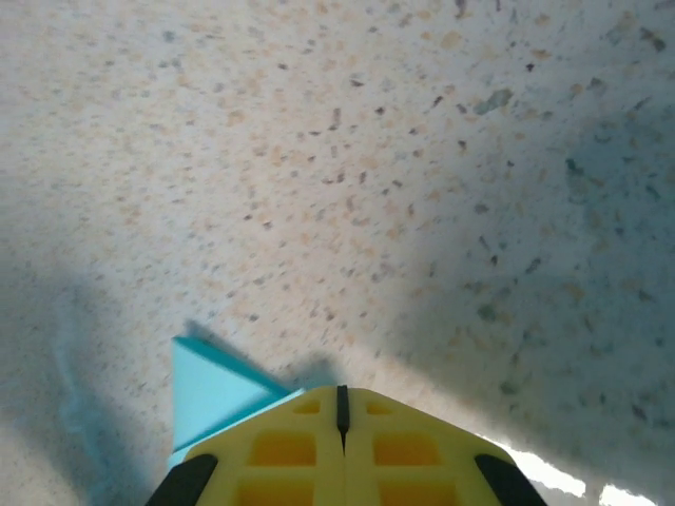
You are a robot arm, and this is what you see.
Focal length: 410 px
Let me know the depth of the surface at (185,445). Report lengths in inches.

6.3in, roughly.

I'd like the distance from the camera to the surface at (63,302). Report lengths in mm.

About 212mm.

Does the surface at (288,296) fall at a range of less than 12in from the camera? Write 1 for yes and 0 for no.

1

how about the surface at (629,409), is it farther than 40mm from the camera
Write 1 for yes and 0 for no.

1

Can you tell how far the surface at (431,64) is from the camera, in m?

Somewhere near 0.089m.

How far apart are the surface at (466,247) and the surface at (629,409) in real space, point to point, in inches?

About 1.7in, straight-line.

